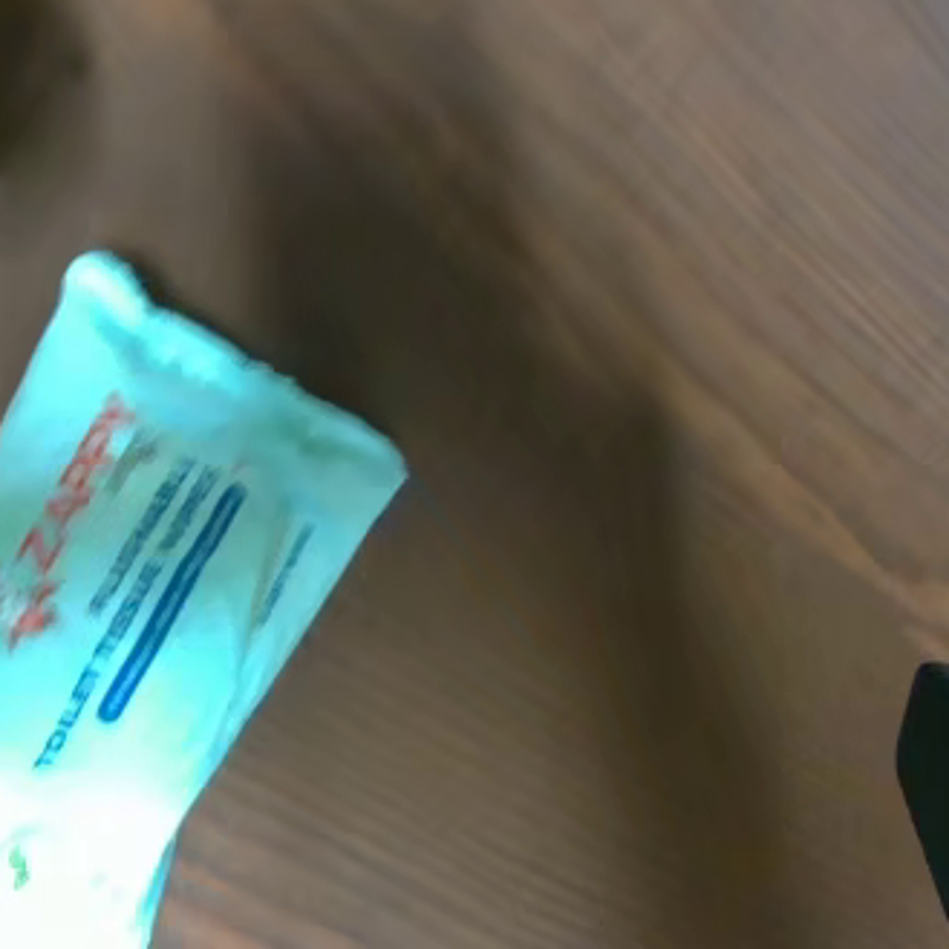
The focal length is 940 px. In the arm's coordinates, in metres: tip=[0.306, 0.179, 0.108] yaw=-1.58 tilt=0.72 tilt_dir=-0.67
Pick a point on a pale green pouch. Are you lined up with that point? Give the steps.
Pale green pouch: at (87, 630)
Going straight down, the gripper lands at: (170, 663)
Error right in the picture ≈ -0.016 m
Error up in the picture ≈ 0.007 m
Picture right, in the arm's axes = (cos(yaw), sin(yaw)) = (cos(-1.58), sin(-1.58)) = (-0.009, -1.000)
Picture up, in the arm's axes = (-sin(yaw), cos(yaw)) = (1.000, -0.009)
Move = error right · picture right + error up · picture up = -0.016 · (-0.009, -1.000) + 0.007 · (1.000, -0.009) = (0.007, 0.016) m
New position = tip + move = (0.306, 0.179) + (0.007, 0.016) = (0.313, 0.195) m
Distance to move = √(0.007² + 0.016²) = 0.017 m
Lined up (within 0.02 m)? 0.017 < 0.02, so yes
